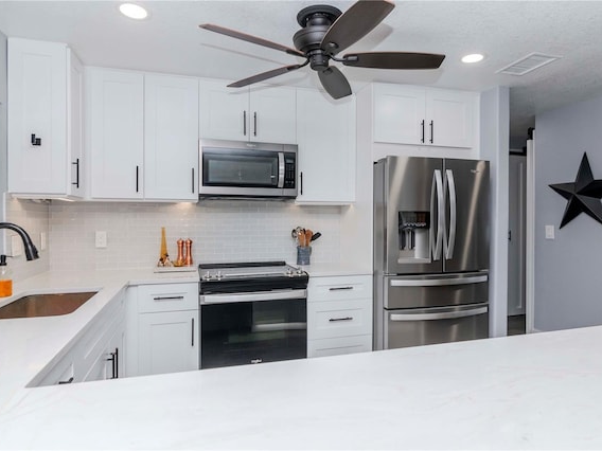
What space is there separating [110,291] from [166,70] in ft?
5.19

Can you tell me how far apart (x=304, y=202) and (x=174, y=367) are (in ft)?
5.03

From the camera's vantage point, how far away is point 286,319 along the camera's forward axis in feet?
8.82

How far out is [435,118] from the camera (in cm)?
304

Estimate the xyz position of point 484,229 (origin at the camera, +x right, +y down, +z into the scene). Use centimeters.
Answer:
(143, 3, 291)

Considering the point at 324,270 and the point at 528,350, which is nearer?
the point at 528,350

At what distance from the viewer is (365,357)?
3.41ft

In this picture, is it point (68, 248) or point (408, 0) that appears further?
point (68, 248)

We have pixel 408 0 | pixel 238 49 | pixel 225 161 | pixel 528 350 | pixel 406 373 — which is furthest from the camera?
pixel 225 161

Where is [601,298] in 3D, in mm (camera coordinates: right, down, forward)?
(2537, 613, 3135)

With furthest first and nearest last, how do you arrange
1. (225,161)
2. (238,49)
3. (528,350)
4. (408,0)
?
1. (225,161)
2. (238,49)
3. (408,0)
4. (528,350)

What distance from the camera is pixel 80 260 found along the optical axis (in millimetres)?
2853

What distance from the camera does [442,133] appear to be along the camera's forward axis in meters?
3.07

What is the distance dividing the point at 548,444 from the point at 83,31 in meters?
2.65

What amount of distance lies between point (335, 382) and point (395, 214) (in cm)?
200

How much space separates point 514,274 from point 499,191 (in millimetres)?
2265

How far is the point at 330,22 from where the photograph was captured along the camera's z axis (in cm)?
178

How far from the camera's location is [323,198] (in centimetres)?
309

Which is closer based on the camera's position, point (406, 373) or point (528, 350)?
point (406, 373)

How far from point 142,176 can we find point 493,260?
2.76m

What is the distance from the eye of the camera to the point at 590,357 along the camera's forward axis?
106 cm

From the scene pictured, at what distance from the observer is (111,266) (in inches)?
114

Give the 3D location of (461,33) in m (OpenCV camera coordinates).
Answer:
(0.89, -1.07, 2.08)
